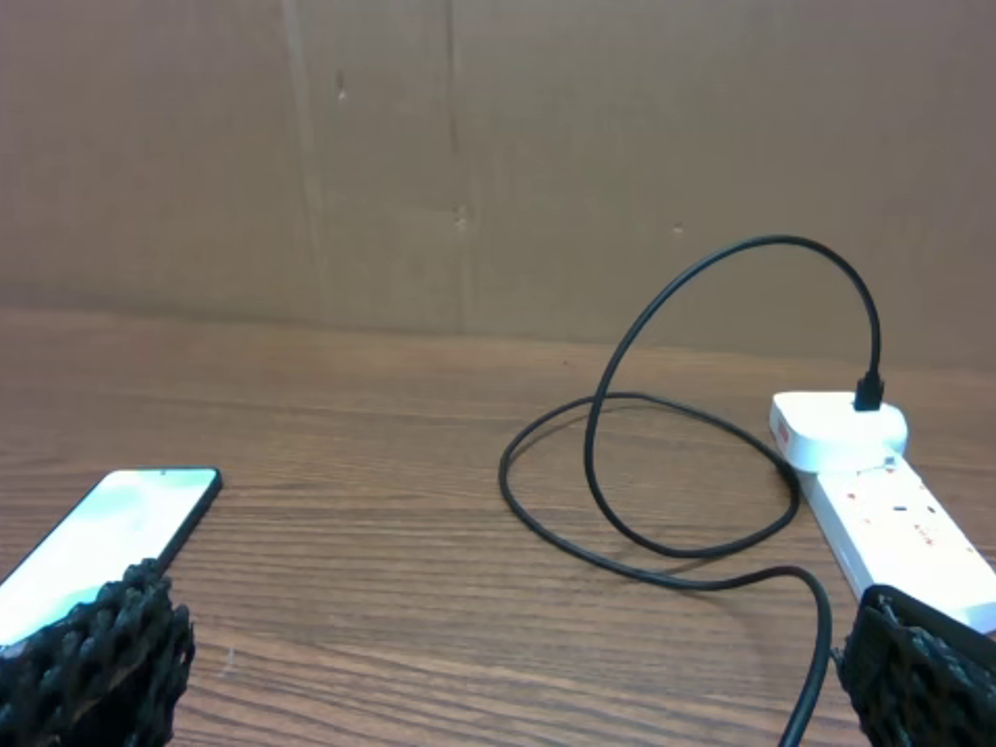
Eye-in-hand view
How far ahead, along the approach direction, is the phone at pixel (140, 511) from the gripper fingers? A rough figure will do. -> 0.25 metres
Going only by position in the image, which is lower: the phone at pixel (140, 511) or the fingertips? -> The fingertips
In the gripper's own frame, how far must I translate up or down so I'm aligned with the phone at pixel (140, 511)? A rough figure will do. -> 0.17 metres down
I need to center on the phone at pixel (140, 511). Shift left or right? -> Left
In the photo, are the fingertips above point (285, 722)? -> Yes
